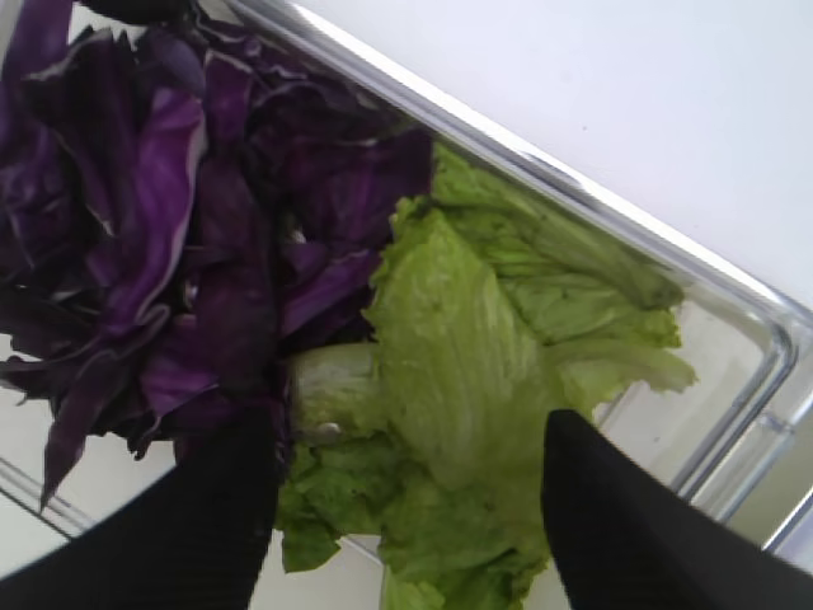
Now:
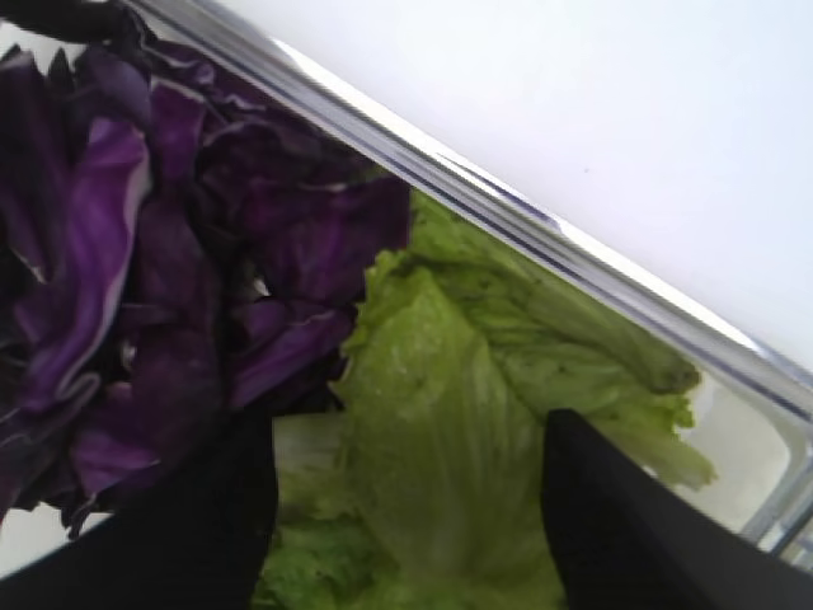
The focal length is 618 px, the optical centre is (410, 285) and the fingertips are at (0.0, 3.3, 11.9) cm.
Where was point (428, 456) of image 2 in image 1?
[451, 368]
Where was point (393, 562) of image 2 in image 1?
[420, 467]
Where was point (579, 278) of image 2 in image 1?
[583, 214]
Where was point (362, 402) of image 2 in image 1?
[389, 325]
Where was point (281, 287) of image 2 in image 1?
[320, 232]
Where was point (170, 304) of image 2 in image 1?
[227, 246]
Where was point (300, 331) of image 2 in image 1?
[340, 266]
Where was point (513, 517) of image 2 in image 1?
[525, 420]
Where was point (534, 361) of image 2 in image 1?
[540, 290]
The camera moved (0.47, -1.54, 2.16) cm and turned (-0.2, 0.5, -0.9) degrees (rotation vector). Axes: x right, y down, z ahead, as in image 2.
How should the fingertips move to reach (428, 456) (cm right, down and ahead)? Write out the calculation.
In image 1: (451, 368)
Lens distortion: small
Without the rotation = (451, 368) rotated by (0.2, -0.5, 0.9) degrees = (444, 366)
Parallax in y = 366 - 456 = -90 px
Pixels from centre = 366 - 285 = 81 px
Depth = (focal length * move down - pixels from centre * move ahead) / parallax = (618 * (-1.54) - 81 * 2.16) / (-90) = (-951.72 - 174.96) / (-90) = -1126.68 / (-90) = 12.5 cm
Right of the camera = (x - centre x) * depth / focal length = (428 - 410) * 12.5 / 618 = 0.4 cm
Down from the camera = (y - centre y) * depth / focal length = (456 - 285) * 12.5 / 618 = 3.5 cm
From the fingertips = (right, down, depth) - fingertips = (0.4, 3.5, 12.5) - (0.0, 3.3, 11.9) = (0.4, 0.2, 0.6) cm
Would the fingertips close on that exact spot? maybe
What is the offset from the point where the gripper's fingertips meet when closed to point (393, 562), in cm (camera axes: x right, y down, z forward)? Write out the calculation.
In image 1: (420, 467)
Lens distortion: small
Without the rotation = (420, 467) rotated by (0.2, -0.5, 0.9) degrees = (412, 465)
Parallax in y = 465 - 562 = -97 px
Pixels from centre = 465 - 285 = 180 px
Depth = (focal length * move down - pixels from centre * move ahead) / parallax = (618 * (-1.54) - 180 * 2.16) / (-97) = (-951.72 - 388.8) / (-97) = -1340.52 / (-97) = 13.8 cm
Right of the camera = (x - centre x) * depth / focal length = (393 - 410) * 13.8 / 618 = -0.4 cm
Down from the camera = (y - centre y) * depth / focal length = (562 - 285) * 13.8 / 618 = 6.2 cm
From the fingertips = (right, down, depth) - fingertips = (-0.4, 6.2, 13.8) - (0.0, 3.3, 11.9) = (-0.4, 2.9, 1.9) cm
Would the fingertips close on that exact spot? no
